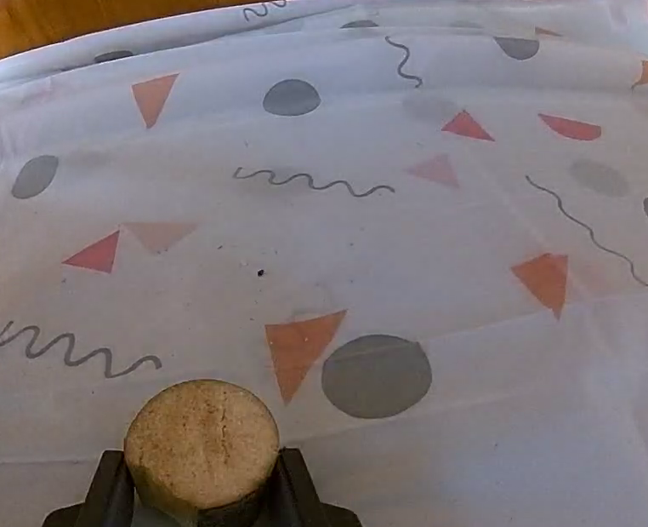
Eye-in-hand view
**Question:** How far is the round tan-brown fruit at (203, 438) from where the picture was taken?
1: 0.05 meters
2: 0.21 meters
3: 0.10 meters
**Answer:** 3

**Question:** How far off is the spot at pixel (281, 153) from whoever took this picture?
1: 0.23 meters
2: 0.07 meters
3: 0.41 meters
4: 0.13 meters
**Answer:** 1

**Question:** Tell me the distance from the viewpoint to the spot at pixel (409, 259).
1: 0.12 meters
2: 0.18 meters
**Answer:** 2

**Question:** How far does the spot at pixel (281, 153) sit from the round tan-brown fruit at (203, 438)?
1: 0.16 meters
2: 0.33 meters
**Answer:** 1

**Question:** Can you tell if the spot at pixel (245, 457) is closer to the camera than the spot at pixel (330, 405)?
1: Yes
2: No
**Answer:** 1

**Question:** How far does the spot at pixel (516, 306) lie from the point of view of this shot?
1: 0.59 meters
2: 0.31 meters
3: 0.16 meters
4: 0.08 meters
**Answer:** 3

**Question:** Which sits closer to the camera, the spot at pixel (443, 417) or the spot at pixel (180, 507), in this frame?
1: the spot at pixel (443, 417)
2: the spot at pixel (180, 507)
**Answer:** 2

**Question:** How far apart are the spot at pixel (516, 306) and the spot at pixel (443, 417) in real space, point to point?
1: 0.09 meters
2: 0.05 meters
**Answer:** 2

